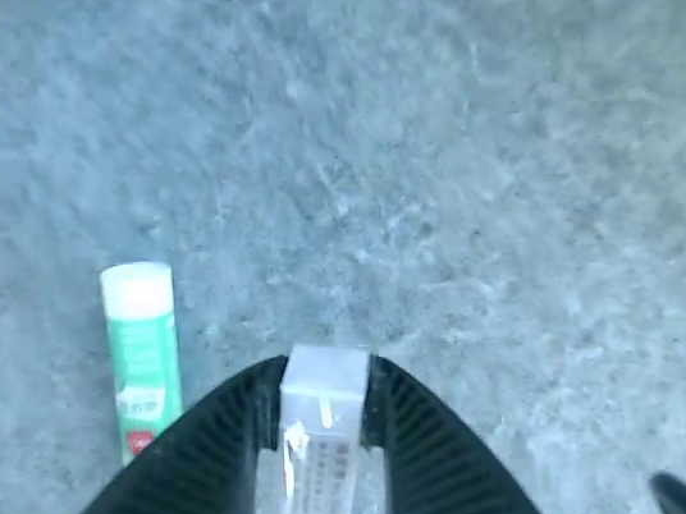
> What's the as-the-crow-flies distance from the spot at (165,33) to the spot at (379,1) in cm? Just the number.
6.2
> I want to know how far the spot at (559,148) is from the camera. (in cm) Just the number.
17.5
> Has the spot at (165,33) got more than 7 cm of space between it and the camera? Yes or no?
yes
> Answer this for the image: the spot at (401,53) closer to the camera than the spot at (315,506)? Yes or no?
no
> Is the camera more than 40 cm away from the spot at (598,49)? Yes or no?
no
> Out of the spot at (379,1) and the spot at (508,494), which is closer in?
spot at (508,494)
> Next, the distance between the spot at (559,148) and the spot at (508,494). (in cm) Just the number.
11.9
